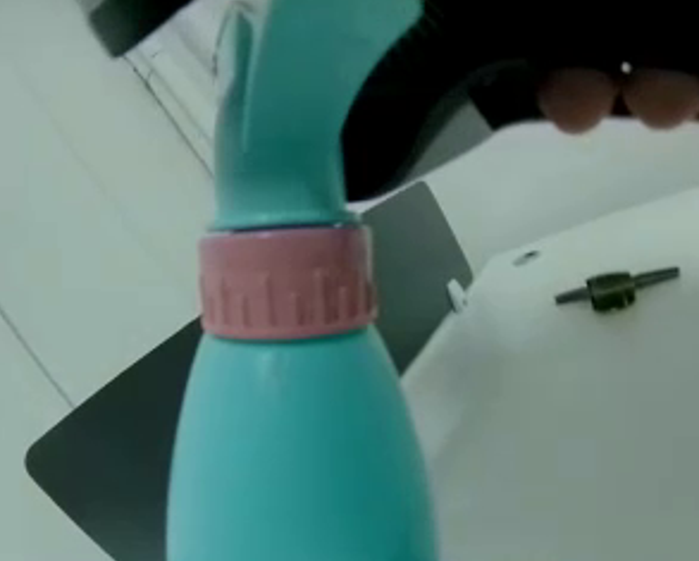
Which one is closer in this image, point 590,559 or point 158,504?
point 590,559

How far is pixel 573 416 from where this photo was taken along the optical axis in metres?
0.304

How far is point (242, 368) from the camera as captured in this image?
5.5cm

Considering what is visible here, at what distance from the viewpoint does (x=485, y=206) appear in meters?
0.916

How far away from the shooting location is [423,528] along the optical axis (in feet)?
0.192

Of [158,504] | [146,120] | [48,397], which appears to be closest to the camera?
[158,504]

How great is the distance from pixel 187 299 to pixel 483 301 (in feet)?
1.838

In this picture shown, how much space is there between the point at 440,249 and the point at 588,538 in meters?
0.598

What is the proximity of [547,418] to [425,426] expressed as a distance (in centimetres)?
15.0

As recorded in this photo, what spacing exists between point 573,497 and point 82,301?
26.63 inches

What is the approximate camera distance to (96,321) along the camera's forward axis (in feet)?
1.642

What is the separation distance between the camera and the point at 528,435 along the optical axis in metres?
0.312

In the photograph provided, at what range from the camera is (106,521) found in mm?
225

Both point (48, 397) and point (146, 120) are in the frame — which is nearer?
point (48, 397)

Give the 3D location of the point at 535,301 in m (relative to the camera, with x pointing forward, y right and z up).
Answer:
(0.577, 0.303, -0.023)

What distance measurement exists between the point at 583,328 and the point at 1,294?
818mm

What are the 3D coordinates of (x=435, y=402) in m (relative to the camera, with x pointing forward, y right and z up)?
(0.460, 0.118, -0.157)

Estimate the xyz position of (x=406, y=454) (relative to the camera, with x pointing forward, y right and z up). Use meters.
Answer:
(0.061, 0.011, -0.031)

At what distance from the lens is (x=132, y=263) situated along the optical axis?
0.585m

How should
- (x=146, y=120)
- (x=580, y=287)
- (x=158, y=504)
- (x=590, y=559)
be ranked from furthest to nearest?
(x=146, y=120), (x=580, y=287), (x=158, y=504), (x=590, y=559)

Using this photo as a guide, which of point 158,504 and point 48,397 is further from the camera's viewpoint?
point 48,397

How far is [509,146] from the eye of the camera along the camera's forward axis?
0.831 metres

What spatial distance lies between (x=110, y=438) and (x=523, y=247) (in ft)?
3.052
